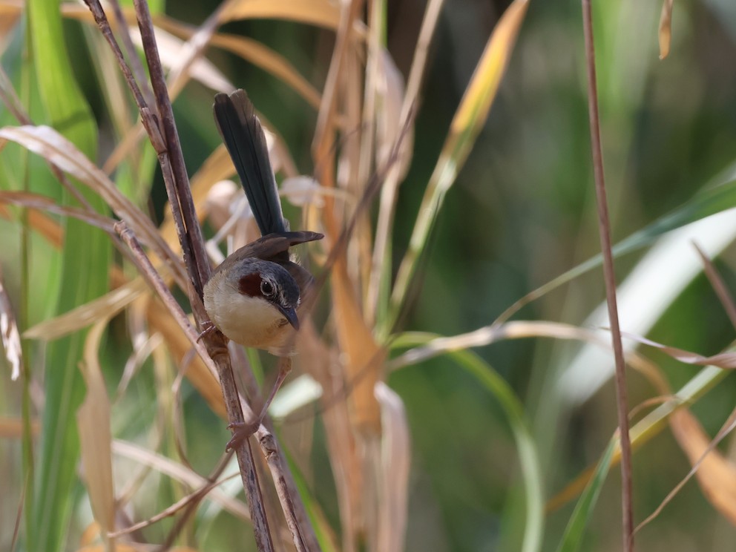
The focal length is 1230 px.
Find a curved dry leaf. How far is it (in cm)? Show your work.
Position in the image: (80, 172)
Edges: (0, 129), (181, 264)
Span in pixels = √((181 − 0)² + (264 − 129)²) = 226 px
Actual span ≈ 7.1 cm
Depth = focal length × actual span ÷ span in pixels = 1230 × 7.1 ÷ 226 = 38.6 cm
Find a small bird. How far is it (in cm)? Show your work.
Position in the image: (263, 263)
Edges: (245, 92), (258, 425)
Span in pixels = √((258 − 245)² + (425 − 92)²) = 333 px
Actual span ≈ 11.4 cm
Depth = focal length × actual span ÷ span in pixels = 1230 × 11.4 ÷ 333 = 42.1 cm
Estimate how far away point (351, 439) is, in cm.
45.6
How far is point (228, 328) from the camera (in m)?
0.402
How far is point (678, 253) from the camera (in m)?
0.534
